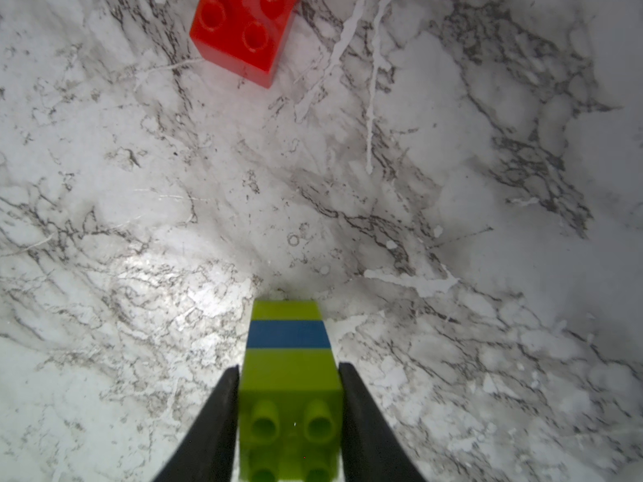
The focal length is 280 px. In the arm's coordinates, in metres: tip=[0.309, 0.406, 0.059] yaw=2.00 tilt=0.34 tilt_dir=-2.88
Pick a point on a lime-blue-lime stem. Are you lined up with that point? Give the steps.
Lime-blue-lime stem: pixel (288, 334)
Spot straight below the gripper: (287, 385)
Error right in the picture ≈ 0.001 m
Error up in the picture ≈ 0.010 m
Picture right, in the arm's axes = (cos(yaw), sin(yaw)) = (cos(2.00), sin(2.00)) = (-0.416, 0.909)
Picture up, in the arm's axes = (-sin(yaw), cos(yaw)) = (-0.909, -0.416)
Move = error right × picture right + error up × picture up = 0.001 × (-0.416, 0.909) + 0.010 × (-0.909, -0.416) = (-0.010, -0.003) m
Target = tip + move = (0.309, 0.406) + (-0.010, -0.003) = (0.299, 0.403) m
Length of the move = √((-0.010)² + (-0.003)²) = 0.010 m
Lined up (within 0.02 m)? 0.010 < 0.02, so yes
